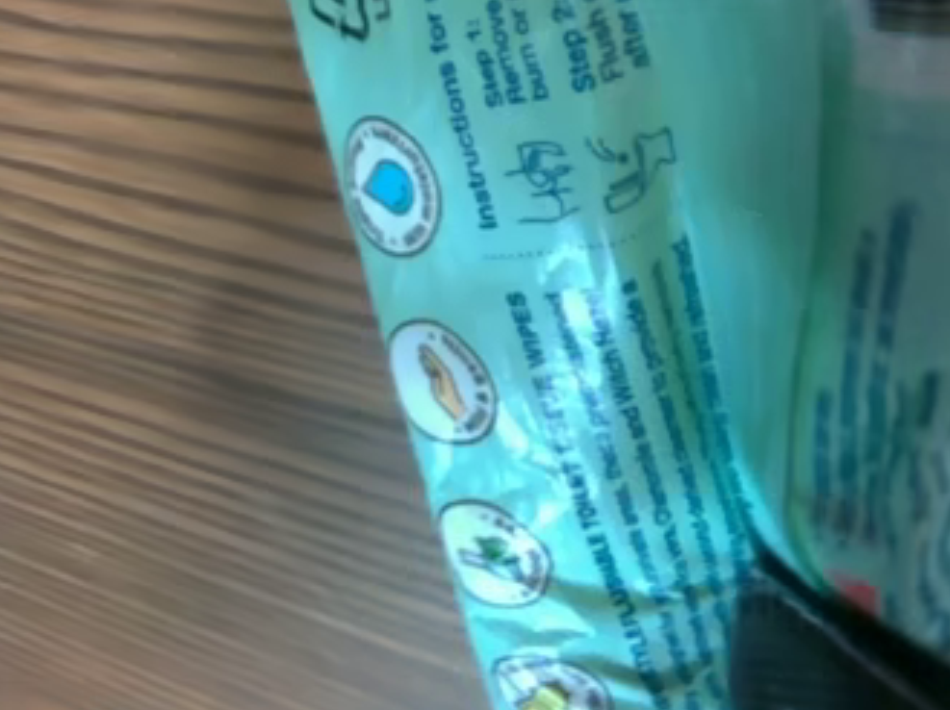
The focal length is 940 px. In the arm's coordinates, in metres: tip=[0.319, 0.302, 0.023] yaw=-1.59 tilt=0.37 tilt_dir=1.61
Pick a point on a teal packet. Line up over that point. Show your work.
Teal packet: at (795, 33)
Spot straight below the gripper: (442, 441)
Offset right in the image ≈ 0.032 m
Offset up in the image ≈ 0.056 m
Image right, in the arm's axes = (cos(yaw), sin(yaw)) = (cos(-1.59), sin(-1.59)) = (-0.019, -1.000)
Image up, in the arm's axes = (-sin(yaw), cos(yaw)) = (1.000, -0.019)
Move = offset right · image right + offset up · image up = 0.032 · (-0.019, -1.000) + 0.056 · (1.000, -0.019) = (0.055, -0.033) m
New position = tip + move = (0.319, 0.302) + (0.055, -0.033) = (0.374, 0.269) m
Length of the move = √(0.055² + (-0.033)²) = 0.064 m
Lined up before moving (within 0.02 m)? 0.064 ≥ 0.02, so no
